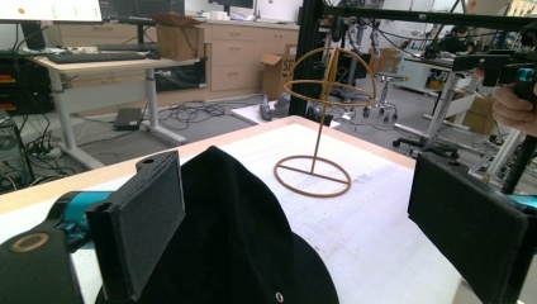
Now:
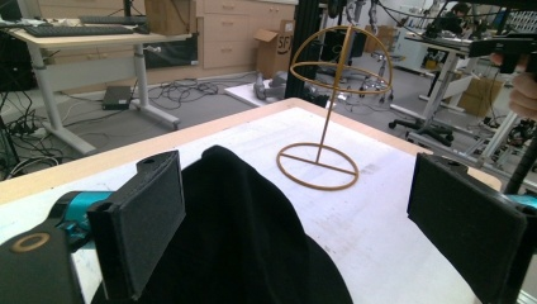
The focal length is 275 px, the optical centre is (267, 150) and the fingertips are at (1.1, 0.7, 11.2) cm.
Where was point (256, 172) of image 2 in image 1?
[243, 167]
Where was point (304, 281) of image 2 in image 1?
[288, 267]
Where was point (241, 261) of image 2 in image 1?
[228, 240]
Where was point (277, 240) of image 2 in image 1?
[263, 227]
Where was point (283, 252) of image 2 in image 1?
[268, 239]
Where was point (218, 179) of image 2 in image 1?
[210, 172]
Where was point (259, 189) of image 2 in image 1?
[245, 181]
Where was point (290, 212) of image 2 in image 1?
[276, 204]
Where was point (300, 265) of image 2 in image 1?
[285, 252]
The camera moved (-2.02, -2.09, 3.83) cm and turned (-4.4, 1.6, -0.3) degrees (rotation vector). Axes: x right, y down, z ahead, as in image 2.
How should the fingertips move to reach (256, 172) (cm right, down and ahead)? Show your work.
Same point in image 1: (243, 167)
Lens distortion: small
Corrected for the turn = (243, 167) rotated by (4.4, -1.6, 0.3) degrees = (235, 146)
Shift in y = 146 - 172 = -26 px
Pixels from centre = 146 - 150 = -4 px
Depth = (focal length · move down - pixels from centre · move ahead) / shift = (275 · (-2.09) - (-4) · 3.83) / (-26) = (-574.75 - (-15.32)) / (-26) = -559.43 / (-26) = 21.5 cm
Right of the camera = (x - centre x) · depth / focal length = (256 - 267) · 21.5 / 275 = -0.9 cm
Down from the camera = (y - centre y) · depth / focal length = (172 - 150) · 21.5 / 275 = 1.7 cm
From the fingertips = (right, down, depth) - fingertips = (-0.9, 1.7, 21.5) - (1.1, 0.7, 11.2) = (-2.0, 1.0, 10.3) cm
Would the fingertips close on that exact spot? no
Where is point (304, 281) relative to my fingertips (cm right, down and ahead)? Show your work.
Same point in image 1: (288, 267)
Lens distortion: small
Corrected for the turn = (288, 267) rotated by (4.4, -1.6, 0.3) degrees = (279, 243)
Shift in y = 243 - 281 = -38 px
Pixels from centre = 243 - 150 = 93 px
Depth = (focal length · move down - pixels from centre · move ahead) / shift = (275 · (-2.09) - 93 · 3.83) / (-38) = (-574.75 - 356.19) / (-38) = -930.94 / (-38) = 24.5 cm
Right of the camera = (x - centre x) · depth / focal length = (304 - 267) · 24.5 / 275 = 3.3 cm
Down from the camera = (y - centre y) · depth / focal length = (281 - 150) · 24.5 / 275 = 11.7 cm
From the fingertips = (right, down, depth) - fingertips = (3.3, 11.7, 24.5) - (1.1, 0.7, 11.2) = (2.2, 11.0, 13.3) cm
Would the fingertips close on that exact spot? no
